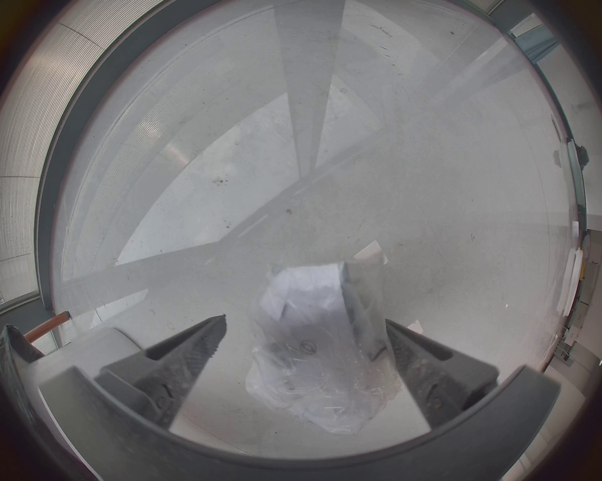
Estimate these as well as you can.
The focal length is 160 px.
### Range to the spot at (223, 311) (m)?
0.131

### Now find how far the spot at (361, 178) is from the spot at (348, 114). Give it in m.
0.062

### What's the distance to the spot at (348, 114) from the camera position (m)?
0.117

